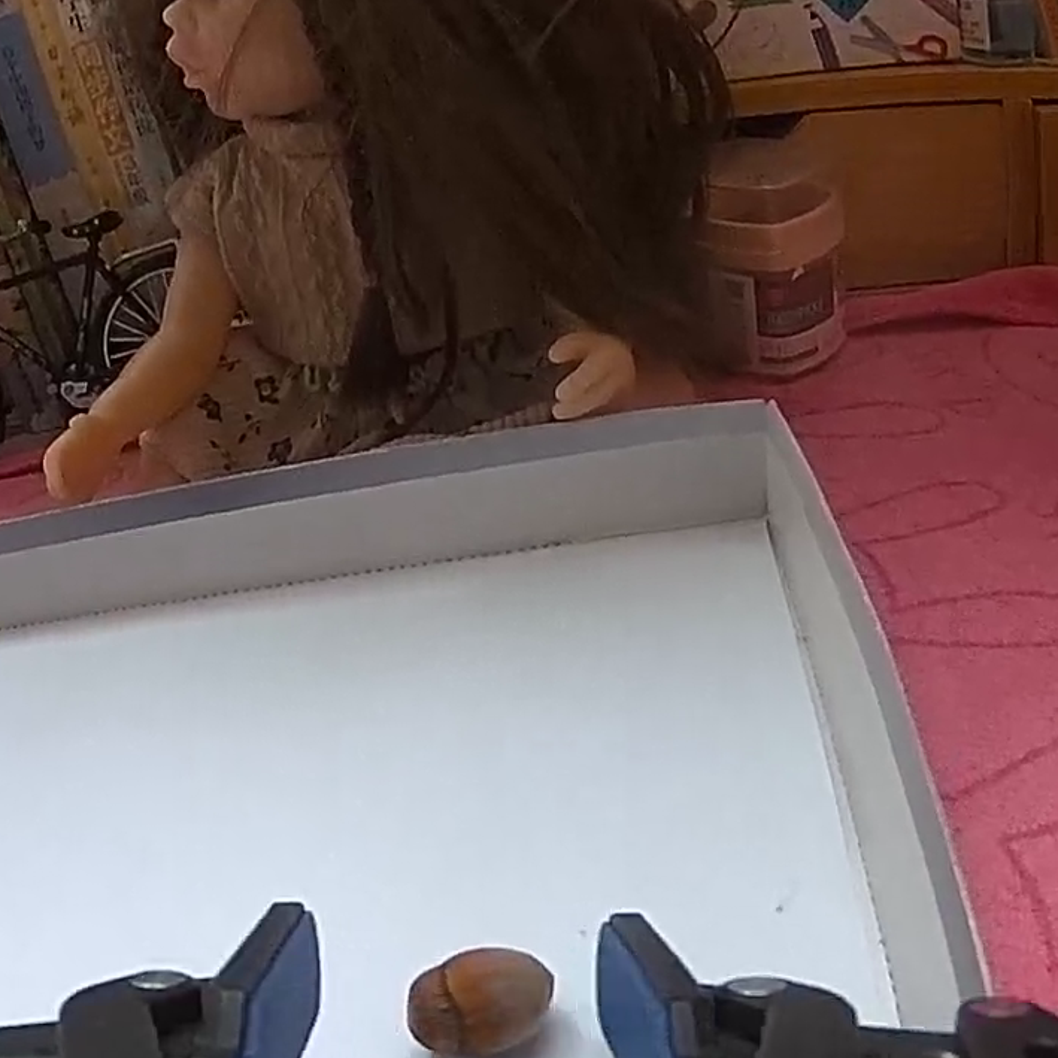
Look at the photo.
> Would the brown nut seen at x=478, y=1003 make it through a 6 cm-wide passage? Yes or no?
yes
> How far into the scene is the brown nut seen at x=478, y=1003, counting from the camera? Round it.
Close to 17 cm.
